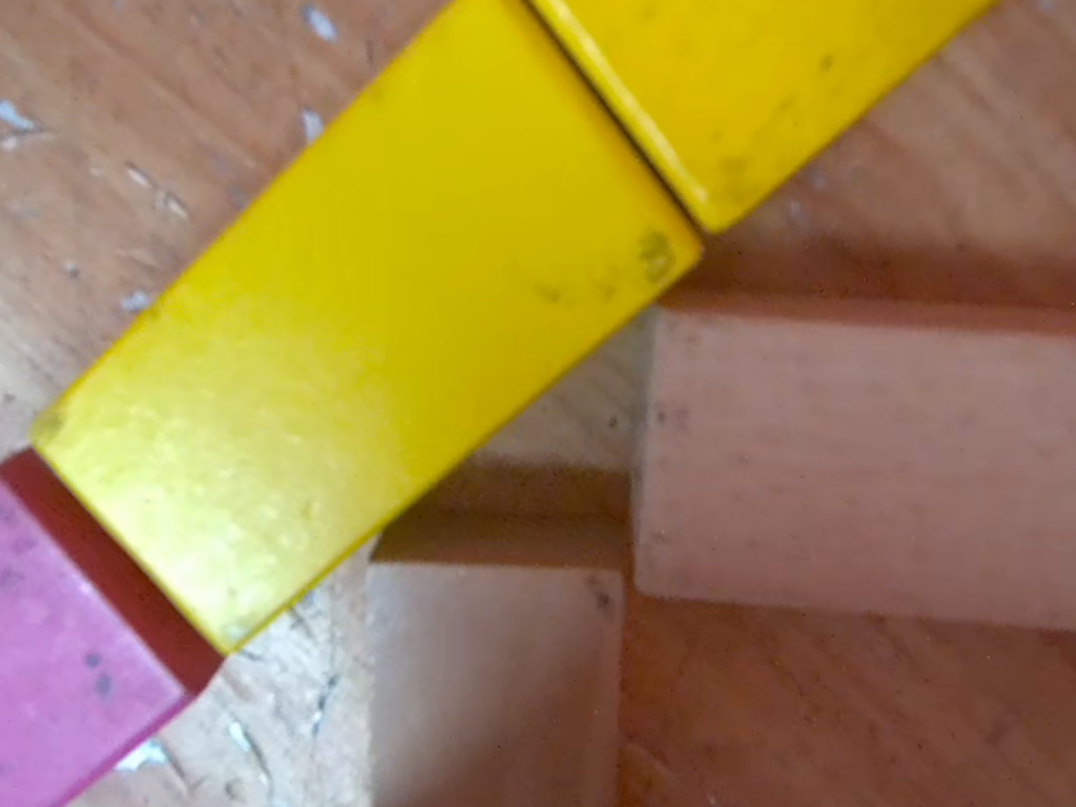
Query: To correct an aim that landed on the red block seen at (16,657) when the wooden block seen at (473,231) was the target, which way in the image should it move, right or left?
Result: right
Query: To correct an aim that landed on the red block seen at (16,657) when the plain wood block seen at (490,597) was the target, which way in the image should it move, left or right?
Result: right
